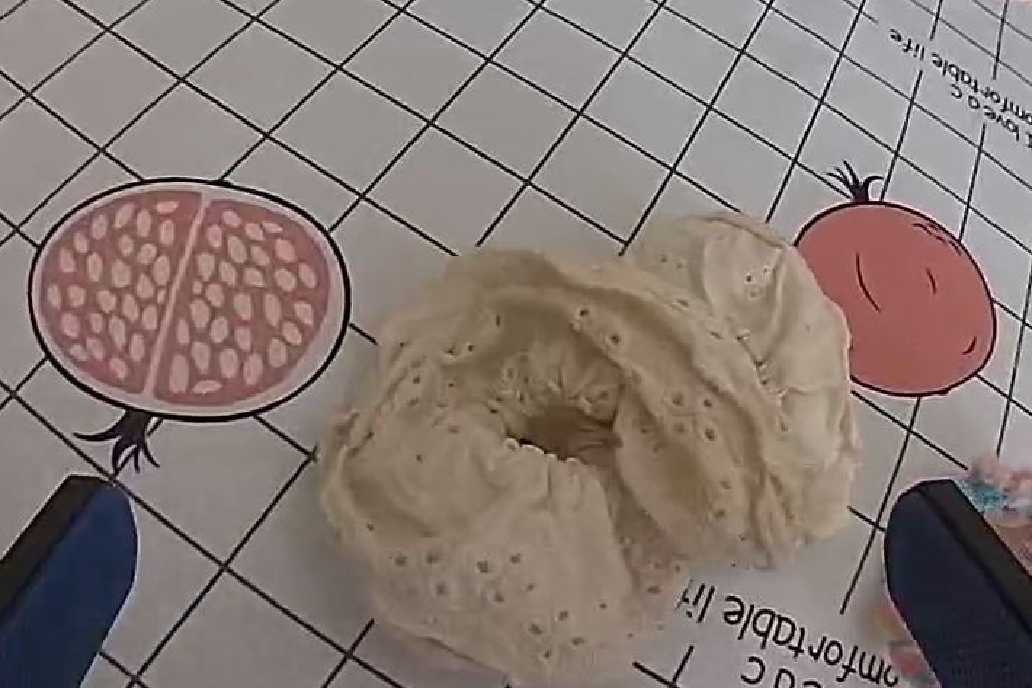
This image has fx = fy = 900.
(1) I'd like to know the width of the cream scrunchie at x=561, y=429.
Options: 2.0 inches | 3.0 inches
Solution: 3.0 inches
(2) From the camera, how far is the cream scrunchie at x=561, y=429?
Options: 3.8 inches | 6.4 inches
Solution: 6.4 inches
